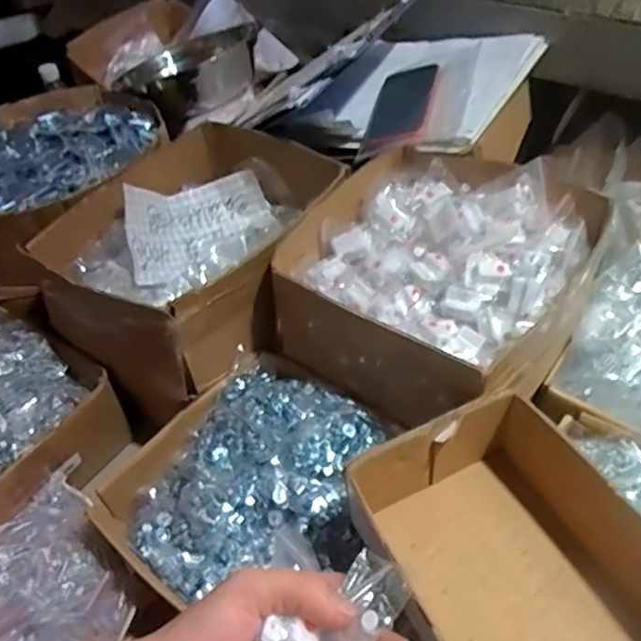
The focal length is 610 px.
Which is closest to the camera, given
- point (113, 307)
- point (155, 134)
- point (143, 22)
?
point (113, 307)

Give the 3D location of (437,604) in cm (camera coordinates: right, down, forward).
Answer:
(9.5, 23.1, 47.9)

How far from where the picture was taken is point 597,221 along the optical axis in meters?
0.685

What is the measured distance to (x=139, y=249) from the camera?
0.741 m

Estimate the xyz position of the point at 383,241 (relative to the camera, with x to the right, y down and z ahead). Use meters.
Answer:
(0.073, -0.091, 0.723)

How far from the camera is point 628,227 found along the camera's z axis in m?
0.862

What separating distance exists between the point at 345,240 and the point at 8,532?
0.487 meters

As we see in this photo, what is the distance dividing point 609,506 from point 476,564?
4.62 inches

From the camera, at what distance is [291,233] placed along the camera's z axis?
657 millimetres

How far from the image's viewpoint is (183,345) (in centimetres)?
61.3

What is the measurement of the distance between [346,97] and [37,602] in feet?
2.495

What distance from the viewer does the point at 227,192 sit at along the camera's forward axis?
83.7 centimetres

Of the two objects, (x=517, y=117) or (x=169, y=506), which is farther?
(x=517, y=117)

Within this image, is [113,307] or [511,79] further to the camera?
[511,79]

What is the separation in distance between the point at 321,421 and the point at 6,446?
0.345 metres

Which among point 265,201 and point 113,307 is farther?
point 265,201

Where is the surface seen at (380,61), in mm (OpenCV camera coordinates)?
(88, -385, 951)

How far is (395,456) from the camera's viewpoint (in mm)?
494

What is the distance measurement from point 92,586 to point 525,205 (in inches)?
23.57

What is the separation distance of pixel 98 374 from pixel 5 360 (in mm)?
118

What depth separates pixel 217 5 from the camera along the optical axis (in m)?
1.136

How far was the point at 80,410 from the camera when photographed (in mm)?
651

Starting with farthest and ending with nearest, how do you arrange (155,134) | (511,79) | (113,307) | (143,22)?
(143,22) → (155,134) → (511,79) → (113,307)
